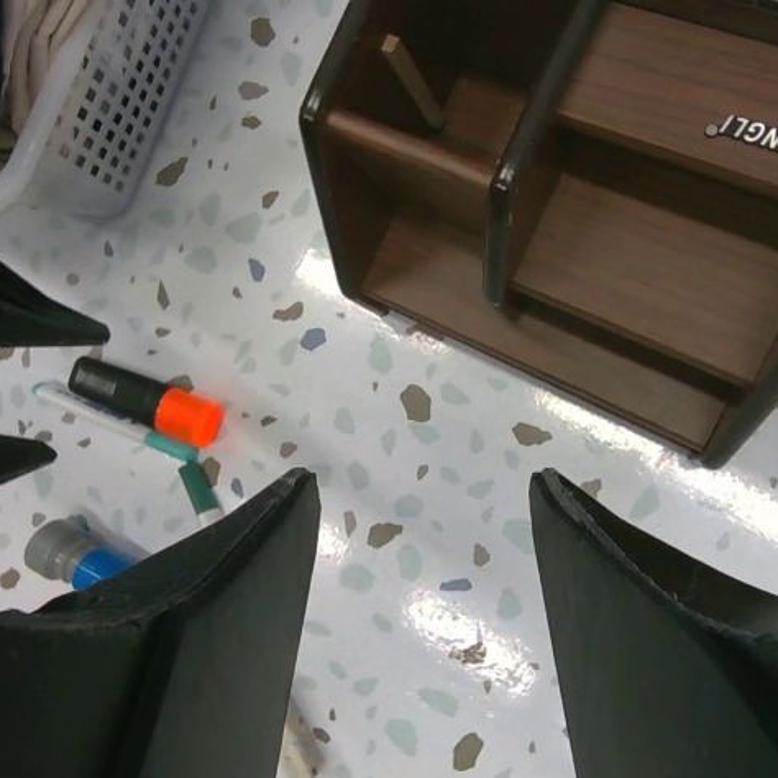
Q1. Panning which way, left or right, would bring the white basket near (81, 155) through the centre of the view before it exits?
A1. left

Q2. If a grasp were aimed at the exact centre of this view, on which side of the wooden desk organiser near (662, 261) would the gripper close, right or left?
A2. left

